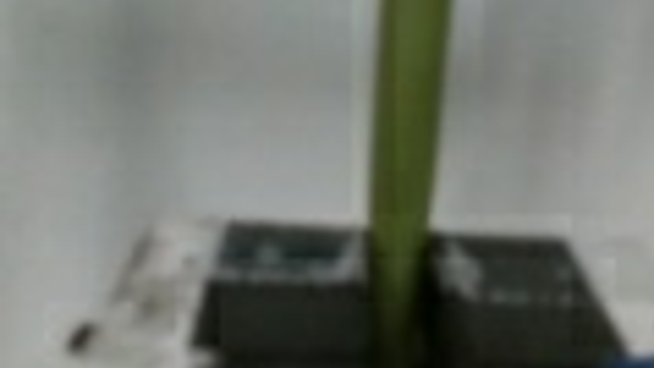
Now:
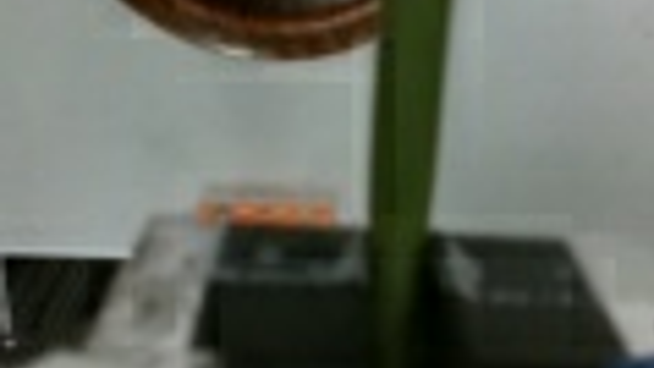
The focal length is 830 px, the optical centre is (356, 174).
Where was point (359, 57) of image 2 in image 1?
out of view
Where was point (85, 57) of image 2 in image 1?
out of view
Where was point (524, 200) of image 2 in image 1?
out of view
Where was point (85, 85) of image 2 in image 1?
out of view
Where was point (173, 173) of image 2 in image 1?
out of view
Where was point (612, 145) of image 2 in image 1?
out of view
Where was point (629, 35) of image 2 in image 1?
out of view
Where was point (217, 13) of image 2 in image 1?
out of view
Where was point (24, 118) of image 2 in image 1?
out of view
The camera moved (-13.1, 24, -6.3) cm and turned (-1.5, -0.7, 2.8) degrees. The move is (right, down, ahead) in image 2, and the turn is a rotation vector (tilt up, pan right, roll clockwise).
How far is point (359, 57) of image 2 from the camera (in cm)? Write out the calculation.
Same point in image 1: out of view, so can't triangulate
Depth by eye ≈ 32.8 cm
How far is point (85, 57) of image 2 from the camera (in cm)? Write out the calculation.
Same point in image 1: out of view, so can't triangulate
Depth by eye ≈ 32.4 cm
